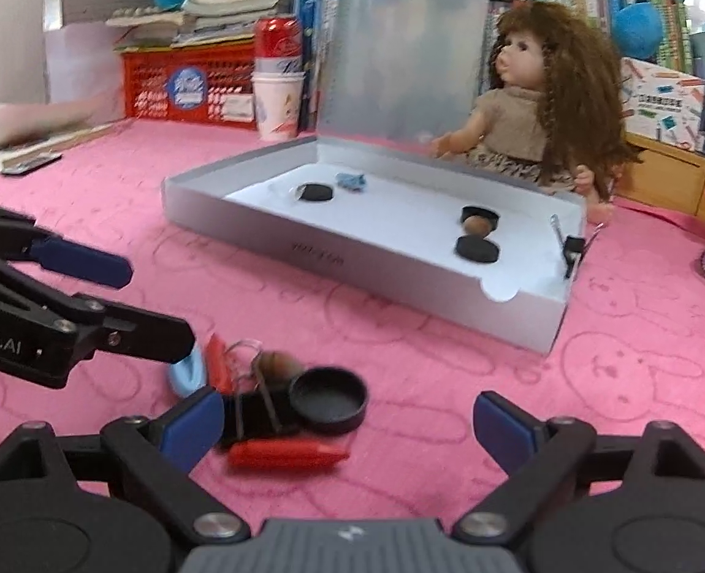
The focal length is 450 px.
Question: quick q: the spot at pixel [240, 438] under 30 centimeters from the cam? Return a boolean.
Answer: True

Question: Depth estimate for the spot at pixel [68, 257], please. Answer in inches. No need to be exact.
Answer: 8 inches.

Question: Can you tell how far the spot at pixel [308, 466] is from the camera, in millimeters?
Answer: 167 millimeters.

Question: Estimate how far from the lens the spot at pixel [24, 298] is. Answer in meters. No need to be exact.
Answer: 0.12 meters.

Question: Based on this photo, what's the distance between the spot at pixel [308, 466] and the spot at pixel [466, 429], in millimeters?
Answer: 70 millimeters.

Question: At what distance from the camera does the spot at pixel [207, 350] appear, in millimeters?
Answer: 207 millimeters.

